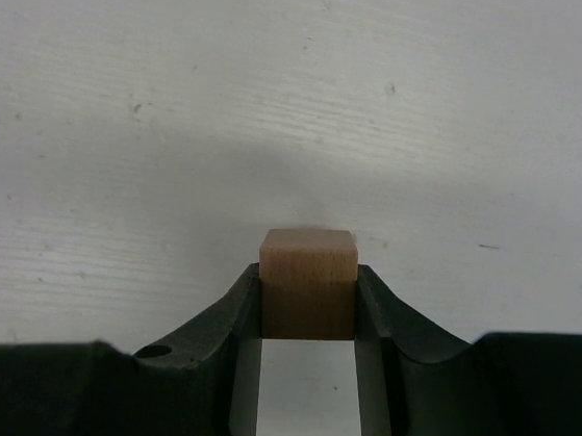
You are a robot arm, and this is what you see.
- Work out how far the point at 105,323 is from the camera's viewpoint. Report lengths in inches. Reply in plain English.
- From the viewpoint of this photo, the point at 105,323 is 6.7 in away.
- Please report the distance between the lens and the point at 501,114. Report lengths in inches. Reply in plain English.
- The point at 501,114 has a depth from the camera of 6.6 in.
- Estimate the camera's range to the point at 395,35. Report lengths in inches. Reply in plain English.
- In this image, the depth of the point at 395,35 is roughly 6.3 in.
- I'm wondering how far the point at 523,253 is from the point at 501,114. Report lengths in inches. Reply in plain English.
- Between the point at 501,114 and the point at 523,253, the distance is 2.4 in.
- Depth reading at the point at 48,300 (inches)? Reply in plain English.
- From the lens, the point at 48,300 is about 6.6 in away.
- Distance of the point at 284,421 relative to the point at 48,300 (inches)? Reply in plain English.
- As the crow flies, the point at 48,300 to the point at 284,421 is 4.4 in.
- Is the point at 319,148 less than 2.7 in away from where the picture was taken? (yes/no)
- No
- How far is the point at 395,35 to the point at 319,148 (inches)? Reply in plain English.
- The point at 319,148 lies at a distance from the point at 395,35 of about 2.1 in.
